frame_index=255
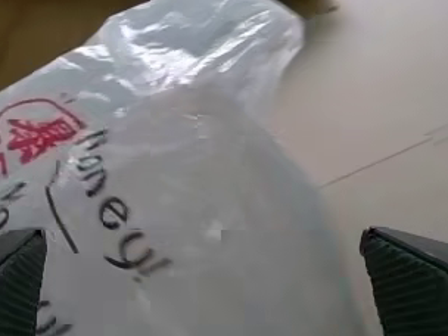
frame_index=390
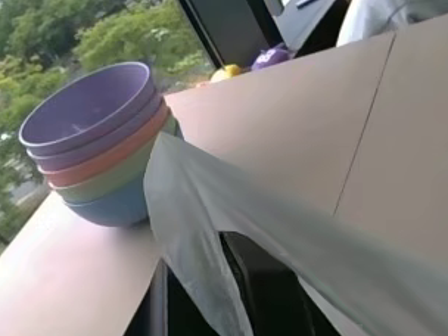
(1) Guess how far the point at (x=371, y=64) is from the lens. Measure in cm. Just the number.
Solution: 52.8
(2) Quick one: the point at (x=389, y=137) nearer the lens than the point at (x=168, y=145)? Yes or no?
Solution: no
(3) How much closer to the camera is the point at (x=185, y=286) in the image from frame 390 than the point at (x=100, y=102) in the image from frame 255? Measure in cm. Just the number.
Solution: 11.1
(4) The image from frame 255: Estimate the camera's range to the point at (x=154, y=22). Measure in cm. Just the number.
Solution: 22.8
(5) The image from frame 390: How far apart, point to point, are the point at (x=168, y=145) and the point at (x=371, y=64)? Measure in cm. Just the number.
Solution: 44.2
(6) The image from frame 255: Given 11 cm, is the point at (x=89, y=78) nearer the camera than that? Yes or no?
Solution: no
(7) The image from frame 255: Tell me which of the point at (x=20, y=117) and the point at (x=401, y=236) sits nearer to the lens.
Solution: point at (x=401, y=236)
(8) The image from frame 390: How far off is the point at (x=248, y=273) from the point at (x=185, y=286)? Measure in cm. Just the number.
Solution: 0.8
